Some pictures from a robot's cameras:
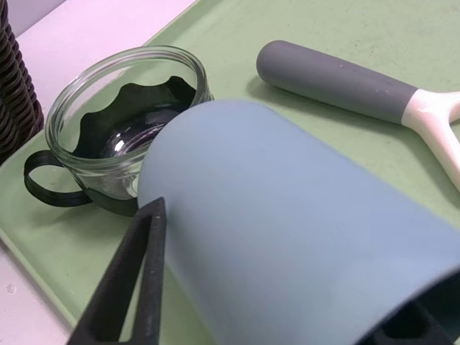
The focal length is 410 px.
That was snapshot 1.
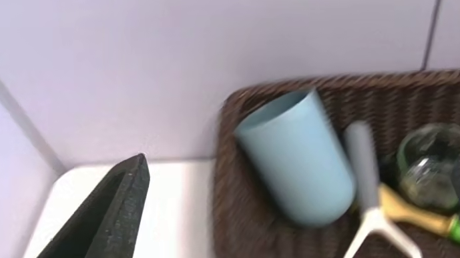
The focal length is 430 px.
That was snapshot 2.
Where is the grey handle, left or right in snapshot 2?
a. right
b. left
a
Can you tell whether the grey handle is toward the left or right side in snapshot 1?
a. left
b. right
b
